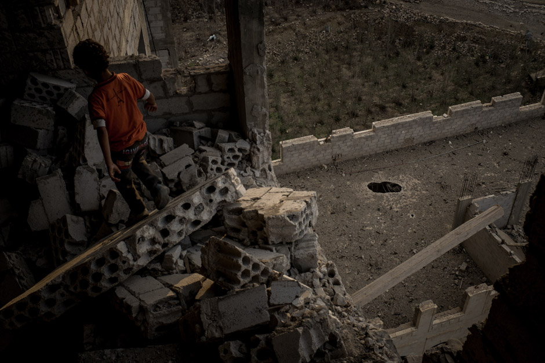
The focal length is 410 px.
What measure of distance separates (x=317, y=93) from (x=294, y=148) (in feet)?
13.5

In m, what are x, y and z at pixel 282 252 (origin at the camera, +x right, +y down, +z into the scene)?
(0.10, 0.76, 4.37)

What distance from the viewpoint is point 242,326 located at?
3367 millimetres

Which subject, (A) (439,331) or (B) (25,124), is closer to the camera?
(B) (25,124)

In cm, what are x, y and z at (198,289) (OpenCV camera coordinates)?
(-71, 104, 393)

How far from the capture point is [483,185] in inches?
410

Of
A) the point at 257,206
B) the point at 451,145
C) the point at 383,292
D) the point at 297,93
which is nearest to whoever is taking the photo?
the point at 257,206

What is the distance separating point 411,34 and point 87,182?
16.4 metres

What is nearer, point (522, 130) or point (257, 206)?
point (257, 206)

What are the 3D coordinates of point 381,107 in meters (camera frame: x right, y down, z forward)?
(3.61, -2.45, 13.48)

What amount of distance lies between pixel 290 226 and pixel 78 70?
3779 mm

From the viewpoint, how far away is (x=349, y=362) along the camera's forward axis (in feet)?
10.9

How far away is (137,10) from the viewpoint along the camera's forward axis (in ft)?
37.7

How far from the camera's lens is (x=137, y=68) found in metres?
5.87

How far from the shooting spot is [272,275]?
3.92 m

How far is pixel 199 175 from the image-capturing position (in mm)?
5812

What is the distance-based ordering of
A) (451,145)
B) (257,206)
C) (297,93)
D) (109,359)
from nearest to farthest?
1. (109,359)
2. (257,206)
3. (451,145)
4. (297,93)

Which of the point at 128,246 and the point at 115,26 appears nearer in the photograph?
the point at 128,246

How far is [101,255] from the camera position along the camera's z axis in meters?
3.78

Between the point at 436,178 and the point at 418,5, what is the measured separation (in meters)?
12.8

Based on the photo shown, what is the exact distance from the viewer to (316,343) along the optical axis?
129 inches

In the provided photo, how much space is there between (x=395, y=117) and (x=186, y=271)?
10.4 meters

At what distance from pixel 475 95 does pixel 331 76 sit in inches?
195
